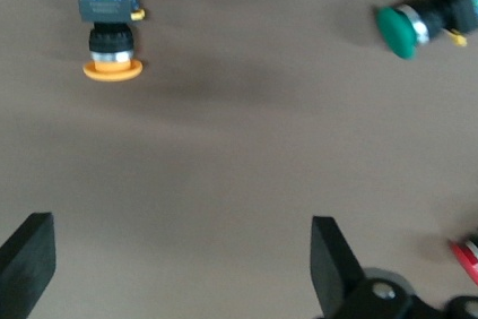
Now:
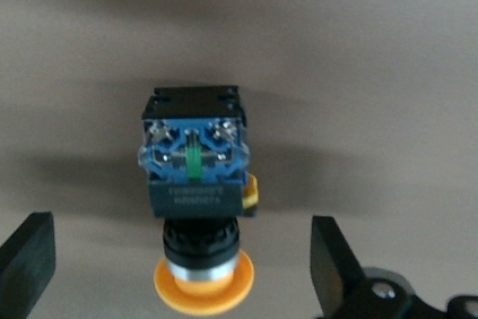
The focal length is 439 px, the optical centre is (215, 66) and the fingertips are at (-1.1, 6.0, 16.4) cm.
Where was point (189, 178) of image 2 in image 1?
out of view
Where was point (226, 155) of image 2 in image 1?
out of view
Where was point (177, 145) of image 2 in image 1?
out of view
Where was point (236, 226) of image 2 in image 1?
[131, 35]
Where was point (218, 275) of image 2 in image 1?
[120, 59]
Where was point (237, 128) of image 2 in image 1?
out of view
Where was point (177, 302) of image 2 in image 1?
[96, 75]
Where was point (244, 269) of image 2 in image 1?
[136, 62]
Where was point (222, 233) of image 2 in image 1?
[120, 35]
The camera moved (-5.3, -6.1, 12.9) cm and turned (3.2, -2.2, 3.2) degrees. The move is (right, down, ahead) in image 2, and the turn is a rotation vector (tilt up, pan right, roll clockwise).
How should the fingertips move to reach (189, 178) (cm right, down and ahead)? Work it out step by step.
Same point in image 1: out of view, so can't triangulate
Estimated depth: about 14.7 cm
Right of the camera = (x - centre x) * depth / focal length = (189 - 215) * 14.7 / 439 = -0.9 cm
Down from the camera = (y - centre y) * depth / focal length = (178 - 66) * 14.7 / 439 = 3.8 cm
Offset = (right, down, depth) - fingertips = (-0.9, 3.8, 14.7) - (-1.1, 6.0, 16.4) = (0.2, -2.2, -1.7) cm
Between the fingers? no
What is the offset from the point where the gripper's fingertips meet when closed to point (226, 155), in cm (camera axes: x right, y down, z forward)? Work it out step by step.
Same point in image 1: out of view, so can't triangulate
Estimated depth: about 14.5 cm
Right of the camera = (x - centre x) * depth / focal length = (226 - 215) * 14.5 / 439 = 0.4 cm
Down from the camera = (y - centre y) * depth / focal length = (155 - 66) * 14.5 / 439 = 2.9 cm
Offset = (right, down, depth) - fingertips = (0.4, 2.9, 14.5) - (-1.1, 6.0, 16.4) = (1.5, -3.1, -1.9) cm
Between the fingers? no
